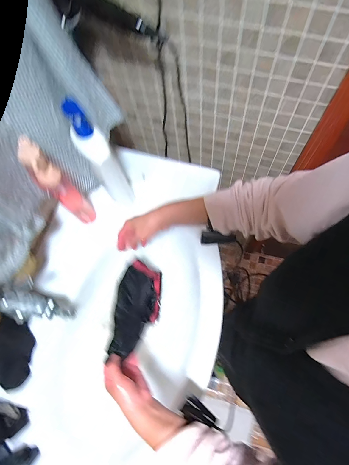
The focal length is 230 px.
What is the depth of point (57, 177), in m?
0.499
